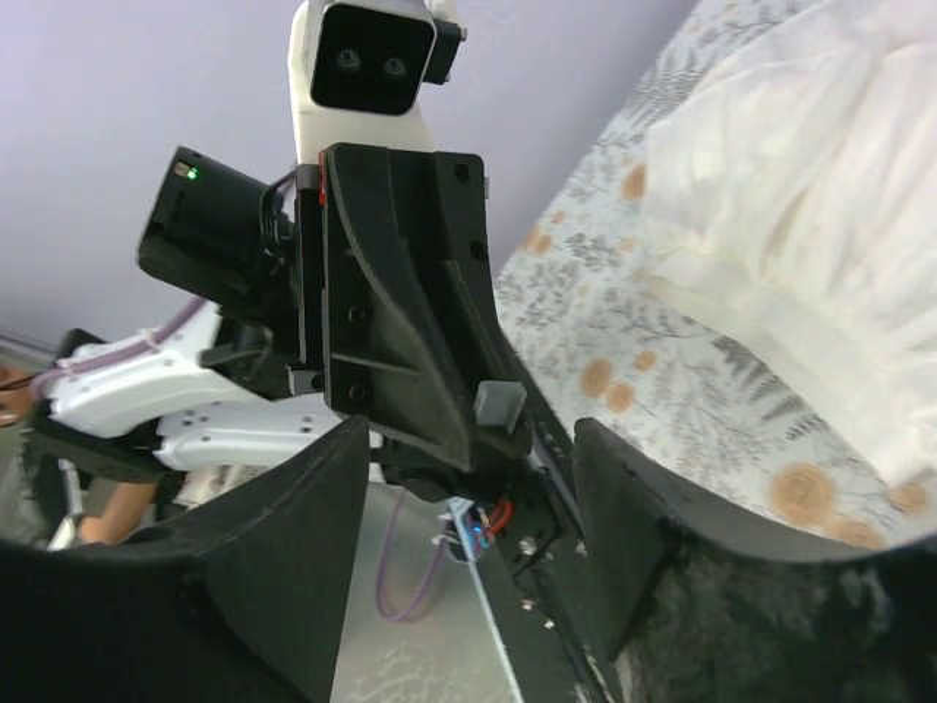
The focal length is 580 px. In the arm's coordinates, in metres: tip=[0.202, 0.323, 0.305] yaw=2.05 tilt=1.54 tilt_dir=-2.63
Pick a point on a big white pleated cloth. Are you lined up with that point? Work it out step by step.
Big white pleated cloth: at (788, 208)
Spot straight below the gripper: (913, 610)
Error right in the image ~ 0.045 m (as if seen from straight overhead; perspective puts the point's pixel left of the landing spot)
Error up in the image ~ 0.241 m
Image right, in the arm's axes = (cos(yaw), sin(yaw)) = (cos(2.05), sin(2.05)) = (-0.461, 0.887)
Image up, in the arm's axes = (-sin(yaw), cos(yaw)) = (-0.887, -0.461)
Move = error right * image right + error up * image up = 0.045 * (-0.461, 0.887) + 0.241 * (-0.887, -0.461) = (-0.235, -0.071) m
Target = tip + move = (0.202, 0.323) + (-0.235, -0.071) = (-0.033, 0.252) m
Length of the move = sqrt((-0.235)**2 + (-0.071)**2) = 0.245 m
Lined up (within 0.02 m)? 0.245 >= 0.02, so no
